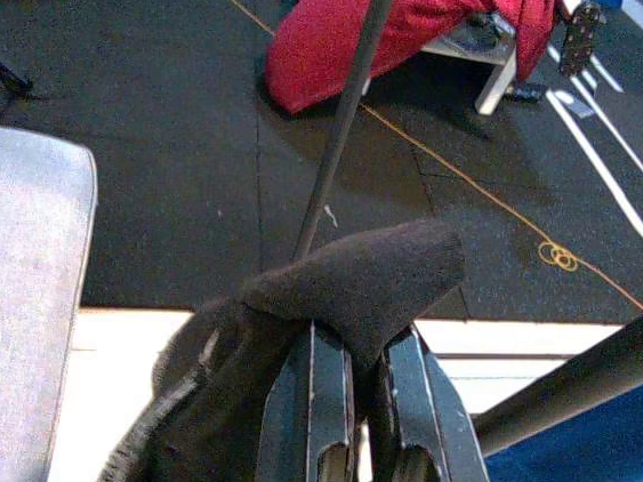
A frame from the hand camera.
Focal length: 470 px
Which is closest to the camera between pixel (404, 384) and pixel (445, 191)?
pixel (404, 384)
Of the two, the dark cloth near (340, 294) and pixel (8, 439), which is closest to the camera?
dark cloth near (340, 294)
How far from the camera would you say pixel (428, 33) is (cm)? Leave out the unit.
115.2
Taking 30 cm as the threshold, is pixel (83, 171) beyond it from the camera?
Yes
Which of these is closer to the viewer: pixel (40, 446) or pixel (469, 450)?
pixel (469, 450)
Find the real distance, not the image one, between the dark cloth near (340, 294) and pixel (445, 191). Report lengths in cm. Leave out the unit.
126.5
